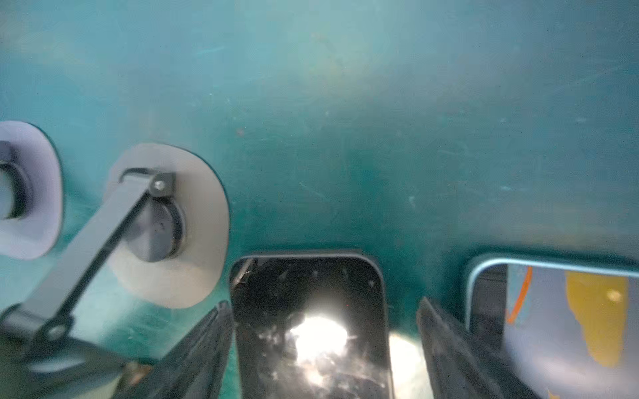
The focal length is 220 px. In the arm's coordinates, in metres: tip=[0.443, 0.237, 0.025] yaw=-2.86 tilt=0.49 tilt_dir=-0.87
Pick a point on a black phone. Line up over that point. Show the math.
Black phone: pixel (308, 328)
Where the gripper would land: (321, 304)
Error right in the picture ≈ -0.006 m
Error up in the picture ≈ -0.011 m
Picture right, in the arm's axes = (cos(yaw), sin(yaw)) = (cos(-2.86), sin(-2.86)) = (-0.961, -0.278)
Picture up, in the arm's axes = (-sin(yaw), cos(yaw)) = (0.278, -0.961)
Move = error right · picture right + error up · picture up = -0.006 · (-0.961, -0.278) + (-0.011) · (0.278, -0.961) = (0.003, 0.012) m
Target = tip + move = (0.443, 0.237) + (0.003, 0.012) = (0.446, 0.249) m
Length of the move = √(0.003² + 0.012²) = 0.012 m
Lined up to begin with (within 0.02 m)? 0.012 < 0.02, so yes
